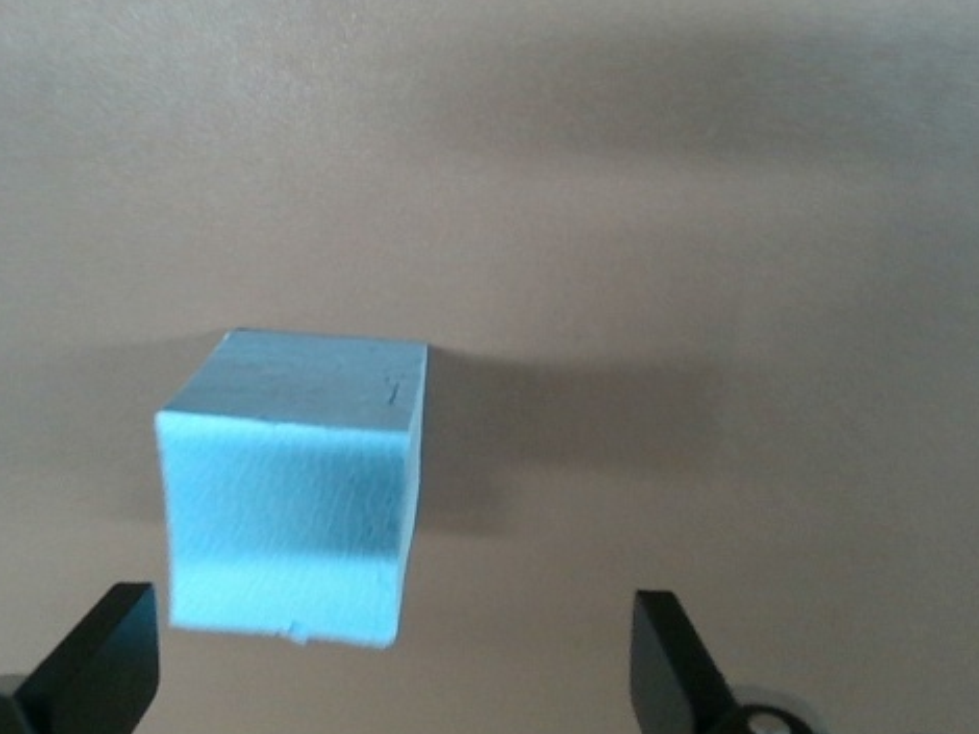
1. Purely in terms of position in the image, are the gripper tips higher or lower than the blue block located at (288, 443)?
lower
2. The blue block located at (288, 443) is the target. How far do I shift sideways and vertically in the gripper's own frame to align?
left: 0.024 meters / up: 0.037 meters
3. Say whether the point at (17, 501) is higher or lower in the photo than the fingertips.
higher
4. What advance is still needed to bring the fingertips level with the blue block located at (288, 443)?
about 0.015 meters
